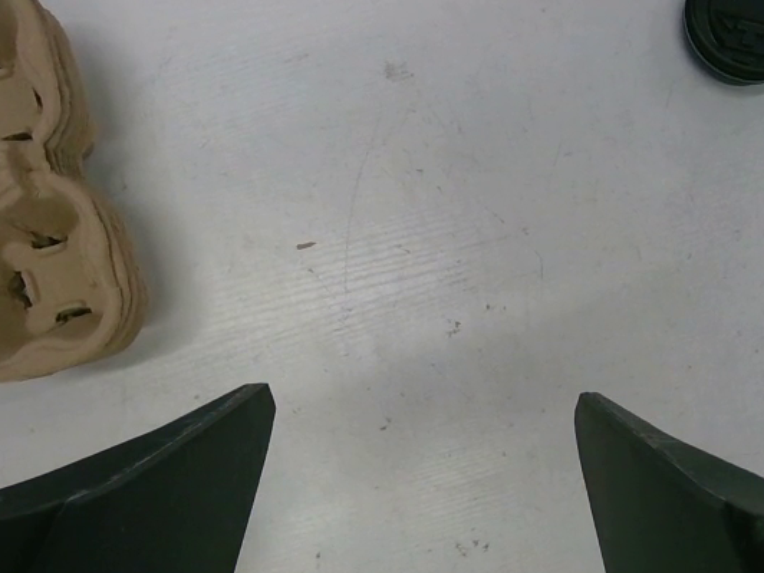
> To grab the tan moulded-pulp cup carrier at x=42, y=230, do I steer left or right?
left
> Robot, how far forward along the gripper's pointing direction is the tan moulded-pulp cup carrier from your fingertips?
around 169 millimeters
